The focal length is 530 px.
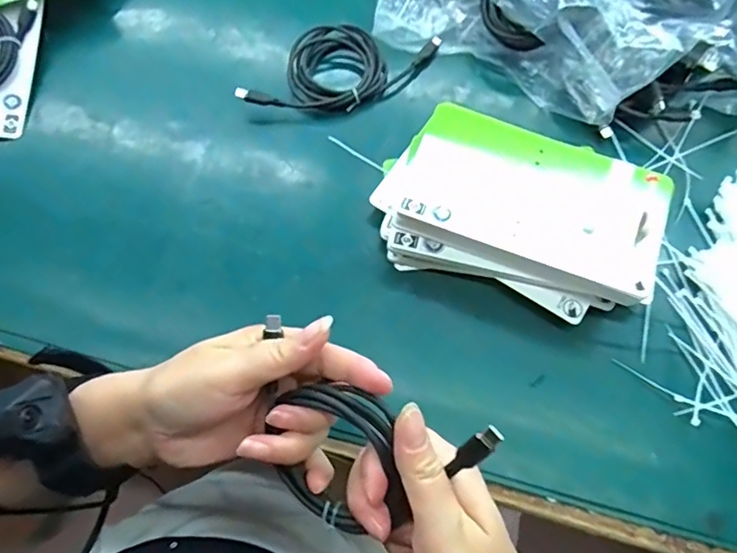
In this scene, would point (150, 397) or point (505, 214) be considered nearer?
point (150, 397)

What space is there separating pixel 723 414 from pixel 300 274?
31.4cm

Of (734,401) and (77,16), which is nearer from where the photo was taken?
(734,401)

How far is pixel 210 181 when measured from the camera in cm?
42.5

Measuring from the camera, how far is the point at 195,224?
408mm

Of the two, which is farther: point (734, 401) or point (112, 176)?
point (112, 176)

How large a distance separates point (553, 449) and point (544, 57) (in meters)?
0.339

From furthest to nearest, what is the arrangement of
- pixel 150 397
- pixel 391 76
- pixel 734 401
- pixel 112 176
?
pixel 391 76 → pixel 112 176 → pixel 734 401 → pixel 150 397

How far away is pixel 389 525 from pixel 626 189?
0.283 m

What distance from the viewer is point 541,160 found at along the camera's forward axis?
0.390 m

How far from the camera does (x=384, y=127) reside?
0.459 meters

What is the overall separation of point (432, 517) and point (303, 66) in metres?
0.391

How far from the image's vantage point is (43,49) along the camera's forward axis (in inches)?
18.56

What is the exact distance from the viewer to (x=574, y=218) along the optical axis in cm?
37.5

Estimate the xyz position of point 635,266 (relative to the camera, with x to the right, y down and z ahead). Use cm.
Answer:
(18.2, -0.7, 36.1)

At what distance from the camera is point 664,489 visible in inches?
13.59

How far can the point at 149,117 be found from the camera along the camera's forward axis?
1.456 feet

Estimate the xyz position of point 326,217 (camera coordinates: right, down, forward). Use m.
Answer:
(-0.033, -0.047, 0.419)

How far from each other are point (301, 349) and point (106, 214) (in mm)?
241

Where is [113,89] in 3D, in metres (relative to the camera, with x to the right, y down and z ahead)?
(-0.217, -0.159, 0.450)

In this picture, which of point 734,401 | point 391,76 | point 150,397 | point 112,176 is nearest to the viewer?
point 150,397

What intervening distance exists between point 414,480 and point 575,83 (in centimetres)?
35.7

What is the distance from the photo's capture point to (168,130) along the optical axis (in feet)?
1.452
